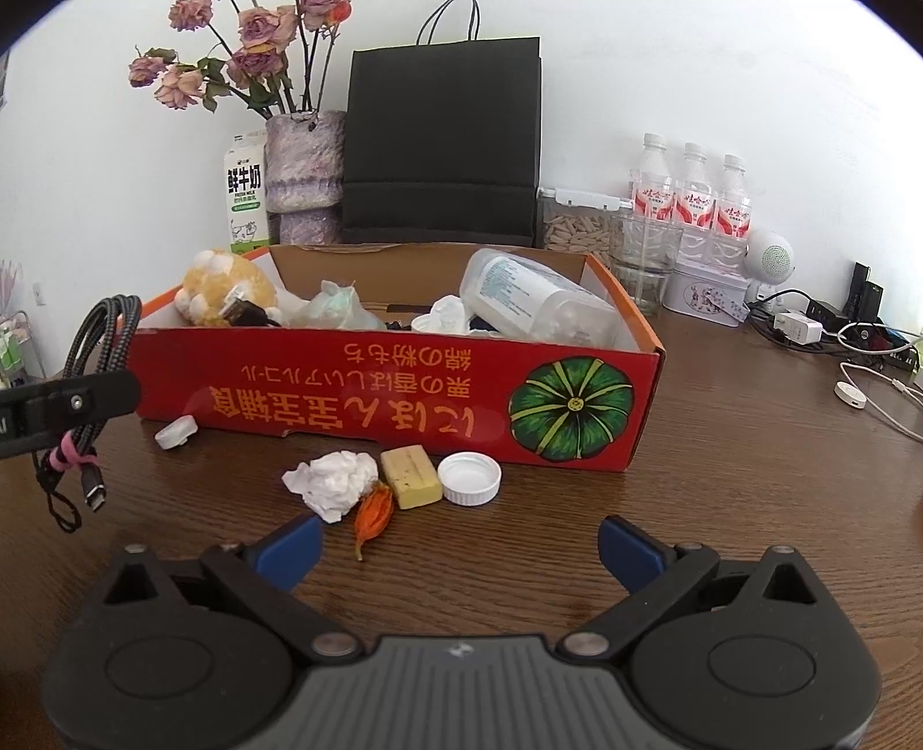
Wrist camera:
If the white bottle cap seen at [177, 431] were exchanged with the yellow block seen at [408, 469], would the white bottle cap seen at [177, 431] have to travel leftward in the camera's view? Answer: No
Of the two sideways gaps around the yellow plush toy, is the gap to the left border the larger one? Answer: No
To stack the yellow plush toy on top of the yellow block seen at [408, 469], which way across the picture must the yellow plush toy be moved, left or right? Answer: Right
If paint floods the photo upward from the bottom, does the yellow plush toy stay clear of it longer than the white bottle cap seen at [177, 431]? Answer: Yes
